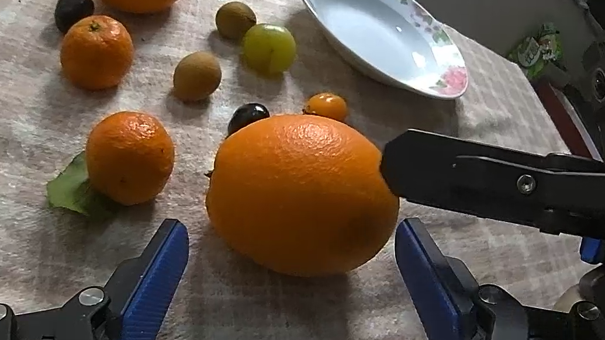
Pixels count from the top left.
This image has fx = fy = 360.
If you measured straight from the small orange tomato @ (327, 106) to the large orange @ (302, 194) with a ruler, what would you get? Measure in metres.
0.100 metres

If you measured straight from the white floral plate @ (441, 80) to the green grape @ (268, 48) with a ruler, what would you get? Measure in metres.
0.164 metres

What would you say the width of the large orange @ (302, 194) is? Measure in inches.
2.8 inches

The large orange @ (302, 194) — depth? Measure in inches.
4.5 inches

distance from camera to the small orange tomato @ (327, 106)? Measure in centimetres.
20.7 centimetres

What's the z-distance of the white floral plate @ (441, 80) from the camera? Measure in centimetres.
29.3 centimetres

